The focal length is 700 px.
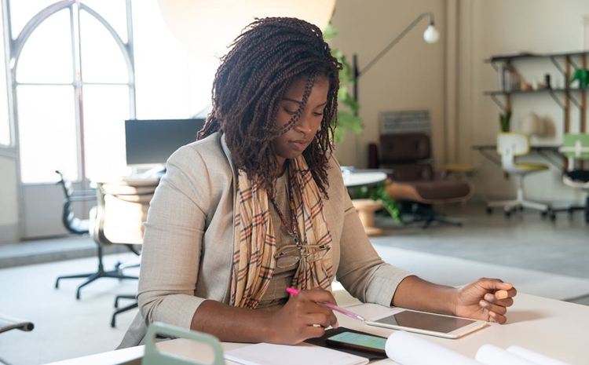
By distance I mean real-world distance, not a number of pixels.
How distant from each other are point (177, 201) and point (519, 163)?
313 inches

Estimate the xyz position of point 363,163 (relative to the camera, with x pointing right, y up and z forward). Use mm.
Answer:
(875, 240, 8914)

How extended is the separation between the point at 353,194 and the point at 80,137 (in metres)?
2.93

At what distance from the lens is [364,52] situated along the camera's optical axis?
8.78 metres

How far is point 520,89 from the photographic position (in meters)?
8.91

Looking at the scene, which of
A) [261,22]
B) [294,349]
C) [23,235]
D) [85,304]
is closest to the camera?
[294,349]

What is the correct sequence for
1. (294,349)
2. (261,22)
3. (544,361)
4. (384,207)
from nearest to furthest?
(544,361)
(294,349)
(261,22)
(384,207)

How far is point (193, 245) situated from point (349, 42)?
24.4 ft

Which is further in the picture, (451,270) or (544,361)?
(451,270)

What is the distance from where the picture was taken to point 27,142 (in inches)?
267

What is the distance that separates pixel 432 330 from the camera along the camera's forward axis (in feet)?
4.40

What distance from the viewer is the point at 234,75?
1.53m

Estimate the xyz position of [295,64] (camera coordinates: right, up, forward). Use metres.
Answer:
(0.00, 0.25, 1.48)

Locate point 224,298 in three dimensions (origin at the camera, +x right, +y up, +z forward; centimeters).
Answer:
(-15, -25, 150)

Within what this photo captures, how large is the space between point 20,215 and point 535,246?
4831mm

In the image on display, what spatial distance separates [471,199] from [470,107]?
4.24ft

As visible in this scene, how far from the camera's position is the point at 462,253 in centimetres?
599

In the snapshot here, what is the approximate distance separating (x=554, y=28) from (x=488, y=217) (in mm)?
2591

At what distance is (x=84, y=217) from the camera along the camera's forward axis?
7.09 meters

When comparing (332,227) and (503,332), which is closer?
(503,332)

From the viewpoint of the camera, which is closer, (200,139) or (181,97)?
(200,139)

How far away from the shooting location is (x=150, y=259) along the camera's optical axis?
4.66 feet

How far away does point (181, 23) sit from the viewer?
315 centimetres
